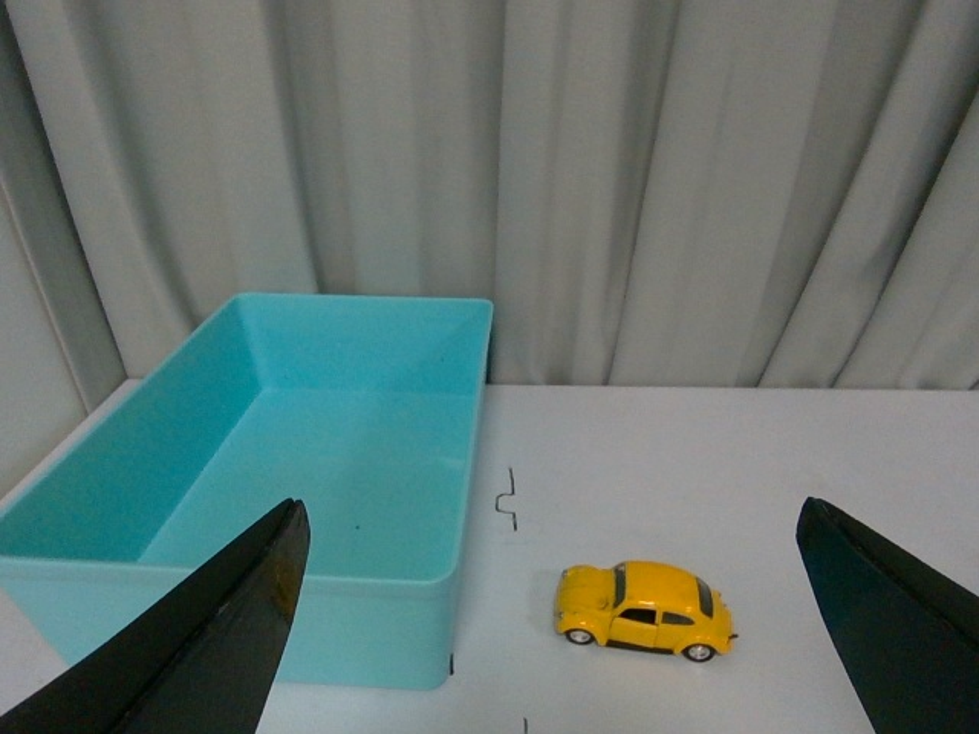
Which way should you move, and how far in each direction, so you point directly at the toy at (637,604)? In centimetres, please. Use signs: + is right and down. +7.7, +22.1
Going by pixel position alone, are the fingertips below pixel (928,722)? no
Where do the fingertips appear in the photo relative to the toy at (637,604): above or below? above
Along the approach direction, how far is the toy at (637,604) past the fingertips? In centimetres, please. 16.1
